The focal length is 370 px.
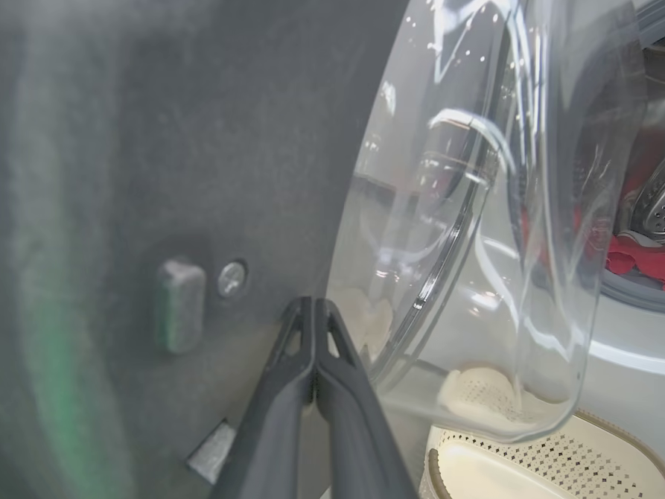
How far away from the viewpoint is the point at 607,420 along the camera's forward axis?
425 millimetres

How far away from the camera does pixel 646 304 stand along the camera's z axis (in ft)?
1.204

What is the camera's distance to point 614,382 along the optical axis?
403 millimetres

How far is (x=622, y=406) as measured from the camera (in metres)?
0.409

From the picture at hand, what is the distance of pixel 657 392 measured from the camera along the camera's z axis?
383 millimetres

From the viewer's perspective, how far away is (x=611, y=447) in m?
0.404

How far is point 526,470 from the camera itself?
457 mm

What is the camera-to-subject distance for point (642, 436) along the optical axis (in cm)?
41.3
